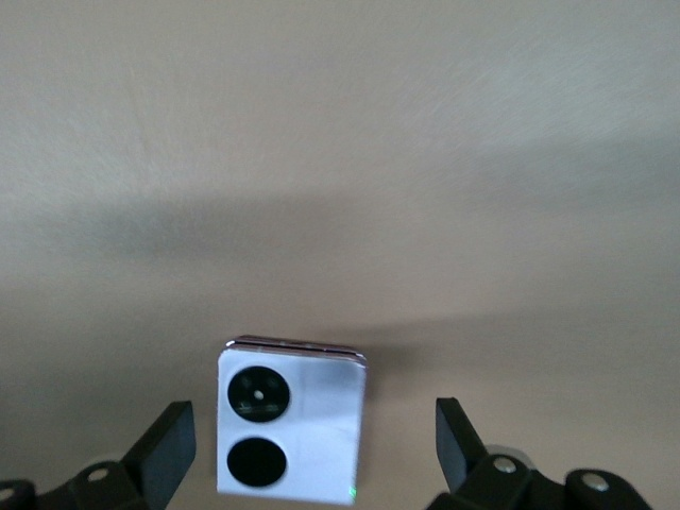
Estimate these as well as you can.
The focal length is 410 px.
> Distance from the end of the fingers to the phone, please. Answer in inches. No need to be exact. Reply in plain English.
roughly 2 in
